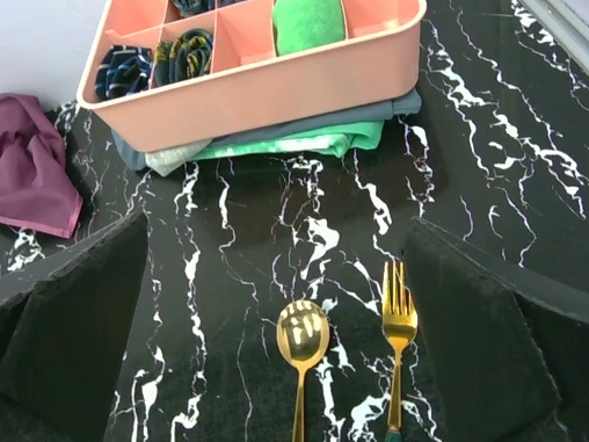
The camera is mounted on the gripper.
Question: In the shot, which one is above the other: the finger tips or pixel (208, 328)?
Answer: the finger tips

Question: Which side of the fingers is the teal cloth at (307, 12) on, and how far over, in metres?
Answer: 0.031 metres to the right

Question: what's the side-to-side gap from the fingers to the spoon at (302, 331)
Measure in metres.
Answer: 0.021 metres to the right

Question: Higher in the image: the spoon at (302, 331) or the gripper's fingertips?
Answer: the gripper's fingertips

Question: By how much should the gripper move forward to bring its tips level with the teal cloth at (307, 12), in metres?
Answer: 0.266 metres

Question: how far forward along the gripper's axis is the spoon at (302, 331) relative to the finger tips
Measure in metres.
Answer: 0.036 metres

